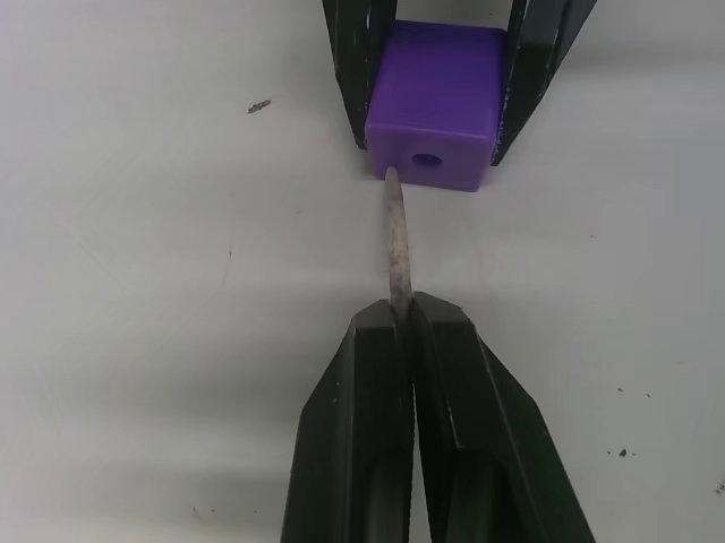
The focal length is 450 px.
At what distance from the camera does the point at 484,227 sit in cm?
11.6

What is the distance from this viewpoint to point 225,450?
0.109m

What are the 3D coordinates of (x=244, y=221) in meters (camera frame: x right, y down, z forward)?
(-0.033, -0.014, 0.126)

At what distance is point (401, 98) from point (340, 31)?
2.0 cm

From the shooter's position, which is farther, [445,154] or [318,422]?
[445,154]

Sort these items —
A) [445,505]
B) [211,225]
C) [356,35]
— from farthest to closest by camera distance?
[211,225], [356,35], [445,505]

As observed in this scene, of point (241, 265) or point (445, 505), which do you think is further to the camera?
point (241, 265)

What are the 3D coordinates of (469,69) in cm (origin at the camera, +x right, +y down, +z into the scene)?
(2.4, -4.6, 10.0)

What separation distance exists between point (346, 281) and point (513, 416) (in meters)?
0.062

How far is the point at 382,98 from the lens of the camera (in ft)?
0.332

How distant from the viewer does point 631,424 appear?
4.02 inches

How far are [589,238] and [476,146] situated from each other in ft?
0.131

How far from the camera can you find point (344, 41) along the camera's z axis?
3.91 inches

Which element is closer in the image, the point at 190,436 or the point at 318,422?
the point at 318,422

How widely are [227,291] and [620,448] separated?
104 mm

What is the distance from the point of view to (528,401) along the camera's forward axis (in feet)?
0.216

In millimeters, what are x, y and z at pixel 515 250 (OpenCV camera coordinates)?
(39, -5, 114)

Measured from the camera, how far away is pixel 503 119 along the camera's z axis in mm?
101

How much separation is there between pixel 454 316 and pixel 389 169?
50mm

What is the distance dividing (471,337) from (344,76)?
69 millimetres

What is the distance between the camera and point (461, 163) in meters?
0.105

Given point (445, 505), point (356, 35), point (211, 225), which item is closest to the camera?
point (445, 505)

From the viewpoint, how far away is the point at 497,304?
111 millimetres
